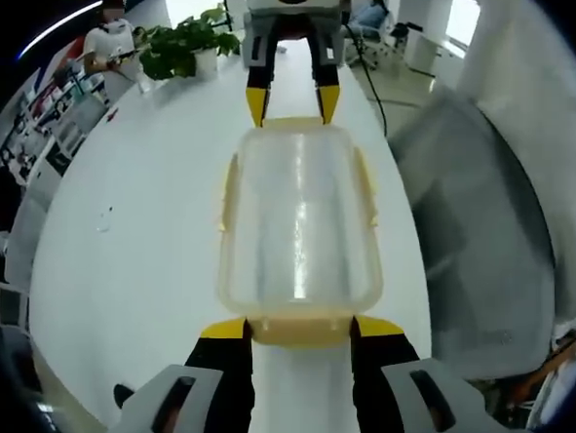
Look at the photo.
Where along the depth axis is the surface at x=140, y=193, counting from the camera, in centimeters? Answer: 34.6 cm, roughly.
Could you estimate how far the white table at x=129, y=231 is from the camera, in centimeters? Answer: Maybe 30.4 cm.
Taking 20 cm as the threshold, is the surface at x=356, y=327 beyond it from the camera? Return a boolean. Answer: false
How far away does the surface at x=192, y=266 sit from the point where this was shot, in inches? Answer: The surface at x=192, y=266 sits about 10.6 in away.
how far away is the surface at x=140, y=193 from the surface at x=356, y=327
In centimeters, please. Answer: roughly 43.6 cm
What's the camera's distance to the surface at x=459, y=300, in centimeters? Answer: 18.7 cm from the camera.
